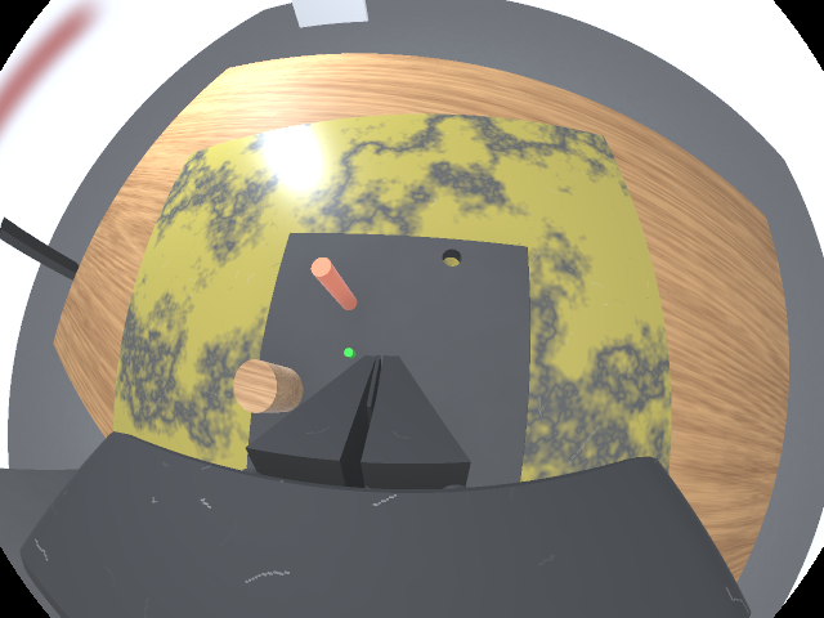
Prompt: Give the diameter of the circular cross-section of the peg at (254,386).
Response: 0.03 metres

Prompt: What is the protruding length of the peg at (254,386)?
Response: 0.04 metres

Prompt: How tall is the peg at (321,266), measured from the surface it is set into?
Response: 0.06 metres

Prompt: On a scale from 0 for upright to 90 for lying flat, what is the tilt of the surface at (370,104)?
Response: 90°

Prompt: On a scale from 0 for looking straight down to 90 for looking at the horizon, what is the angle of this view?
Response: 18°

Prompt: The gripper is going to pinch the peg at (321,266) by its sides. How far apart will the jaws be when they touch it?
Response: 0.01 metres

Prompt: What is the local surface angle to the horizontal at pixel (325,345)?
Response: 0°

